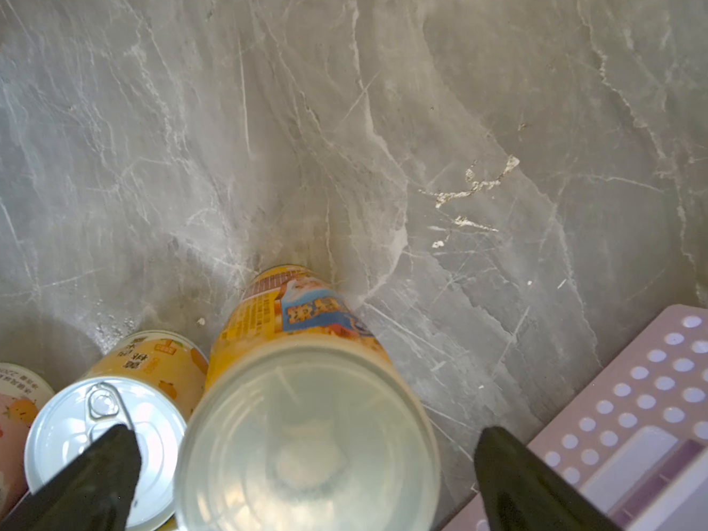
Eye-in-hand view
Input: Determine how far the end effector tips are from the taller can seen at (307, 478). Answer in a sentence.
Output: The distance separating the taller can seen at (307, 478) from the fingertips is 1.1 centimetres.
